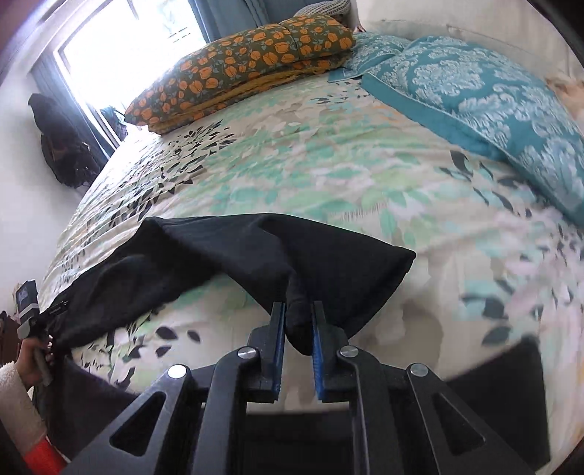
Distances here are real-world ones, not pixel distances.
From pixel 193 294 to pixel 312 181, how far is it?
216mm

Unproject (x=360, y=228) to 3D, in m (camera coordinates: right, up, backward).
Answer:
(0.073, 0.010, -0.233)

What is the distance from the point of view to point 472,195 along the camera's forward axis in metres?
0.208

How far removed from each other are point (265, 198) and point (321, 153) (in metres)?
0.124

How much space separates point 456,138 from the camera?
276 millimetres

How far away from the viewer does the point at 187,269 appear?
0.876 ft

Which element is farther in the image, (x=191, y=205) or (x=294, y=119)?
(x=294, y=119)

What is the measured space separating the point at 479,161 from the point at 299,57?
737mm

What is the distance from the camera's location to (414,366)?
6.1cm

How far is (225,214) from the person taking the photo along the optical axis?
32.8 centimetres

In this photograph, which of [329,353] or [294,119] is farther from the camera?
[294,119]

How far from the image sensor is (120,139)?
2.239 m

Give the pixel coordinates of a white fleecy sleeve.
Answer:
(16, 406)

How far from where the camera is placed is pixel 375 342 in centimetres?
15.3

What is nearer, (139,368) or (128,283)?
(139,368)

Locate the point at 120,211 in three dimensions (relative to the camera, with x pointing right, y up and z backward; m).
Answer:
(-0.473, 0.078, -0.492)

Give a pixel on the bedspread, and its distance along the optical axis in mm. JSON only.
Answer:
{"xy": [329, 163], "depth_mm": 330}

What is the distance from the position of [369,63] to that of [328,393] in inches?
31.82

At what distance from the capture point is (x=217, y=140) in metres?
0.569
